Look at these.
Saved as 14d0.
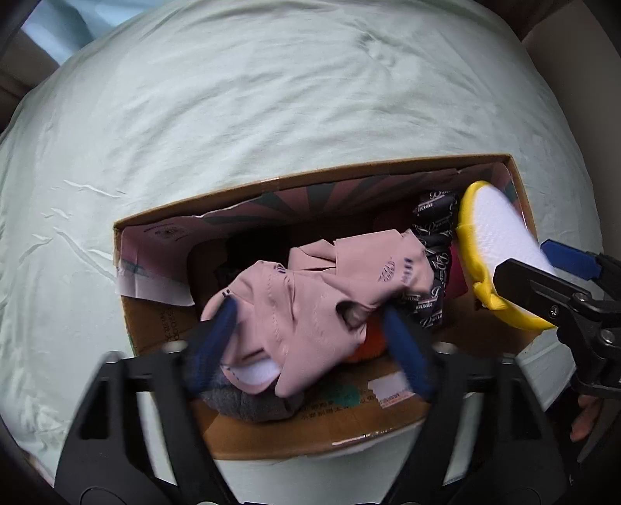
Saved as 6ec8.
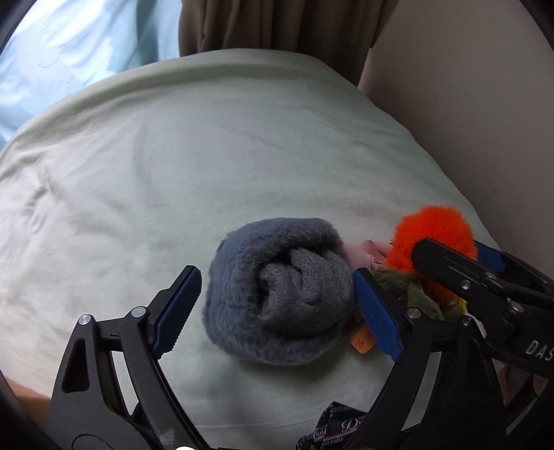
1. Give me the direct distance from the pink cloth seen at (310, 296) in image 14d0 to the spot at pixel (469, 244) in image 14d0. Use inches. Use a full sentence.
The segment joining the pink cloth seen at (310, 296) in image 14d0 and the spot at pixel (469, 244) in image 14d0 has a length of 4.3 in.
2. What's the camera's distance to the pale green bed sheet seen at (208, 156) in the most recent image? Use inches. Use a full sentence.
Along the camera's viewing axis, the pale green bed sheet seen at (208, 156) in the most recent image is 7.1 in out.
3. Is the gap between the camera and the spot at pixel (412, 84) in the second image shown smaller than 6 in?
No.
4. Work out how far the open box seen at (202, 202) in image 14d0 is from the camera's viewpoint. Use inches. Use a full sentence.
The camera sees the open box seen at (202, 202) in image 14d0 at a depth of 4.8 in.
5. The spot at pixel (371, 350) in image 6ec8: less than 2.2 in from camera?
No.
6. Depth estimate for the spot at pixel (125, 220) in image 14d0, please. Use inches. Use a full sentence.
From where the picture was taken, the spot at pixel (125, 220) in image 14d0 is about 4.4 in away.
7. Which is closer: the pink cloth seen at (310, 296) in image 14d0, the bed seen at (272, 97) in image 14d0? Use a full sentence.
Looking at the pink cloth seen at (310, 296) in image 14d0 and the bed seen at (272, 97) in image 14d0, what sits nearer the lens is the pink cloth.
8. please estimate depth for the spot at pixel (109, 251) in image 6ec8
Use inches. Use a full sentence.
Looking through the camera, the spot at pixel (109, 251) in image 6ec8 is about 4.6 in away.
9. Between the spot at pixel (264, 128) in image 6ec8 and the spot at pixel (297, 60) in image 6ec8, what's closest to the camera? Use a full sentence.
Between the spot at pixel (264, 128) in image 6ec8 and the spot at pixel (297, 60) in image 6ec8, the one closer to the camera is the spot at pixel (264, 128) in image 6ec8.
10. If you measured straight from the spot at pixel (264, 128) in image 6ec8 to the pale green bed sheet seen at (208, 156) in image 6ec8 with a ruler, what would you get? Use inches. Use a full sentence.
The distance separating the spot at pixel (264, 128) in image 6ec8 and the pale green bed sheet seen at (208, 156) in image 6ec8 is roughly 2.8 in.
